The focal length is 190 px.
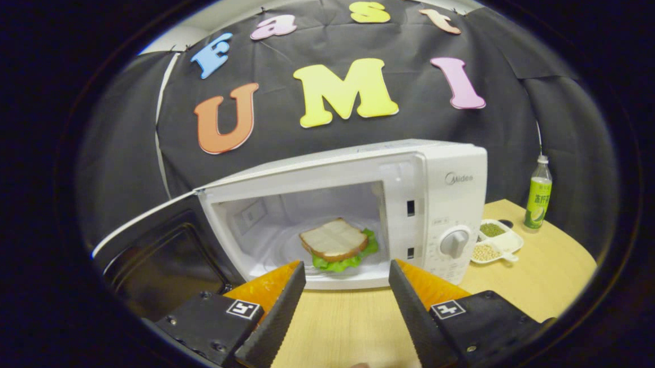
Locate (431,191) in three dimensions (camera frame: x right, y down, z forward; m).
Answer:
(0.107, 0.007, 0.164)

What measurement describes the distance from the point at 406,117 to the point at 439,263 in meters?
0.54

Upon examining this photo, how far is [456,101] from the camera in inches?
18.59

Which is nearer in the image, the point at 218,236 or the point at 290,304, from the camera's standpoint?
the point at 290,304

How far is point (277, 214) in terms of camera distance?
19.74 inches

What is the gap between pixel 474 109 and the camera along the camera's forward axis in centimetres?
45.8

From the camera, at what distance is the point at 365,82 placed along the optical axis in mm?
538

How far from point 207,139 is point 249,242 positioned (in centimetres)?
50.3

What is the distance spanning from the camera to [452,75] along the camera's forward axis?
44.5 cm

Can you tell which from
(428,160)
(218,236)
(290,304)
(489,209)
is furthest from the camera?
(489,209)

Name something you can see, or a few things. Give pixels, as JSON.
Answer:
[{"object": "microwave", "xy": [374, 206]}]

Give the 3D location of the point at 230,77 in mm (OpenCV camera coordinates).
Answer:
(-405, -493, 520)

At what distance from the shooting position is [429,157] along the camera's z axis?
0.525 ft

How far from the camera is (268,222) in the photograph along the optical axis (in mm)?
467

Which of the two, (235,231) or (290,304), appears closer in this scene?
(290,304)

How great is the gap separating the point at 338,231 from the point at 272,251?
16.9cm

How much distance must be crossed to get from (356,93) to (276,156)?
37.6 cm

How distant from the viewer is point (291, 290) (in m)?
0.10
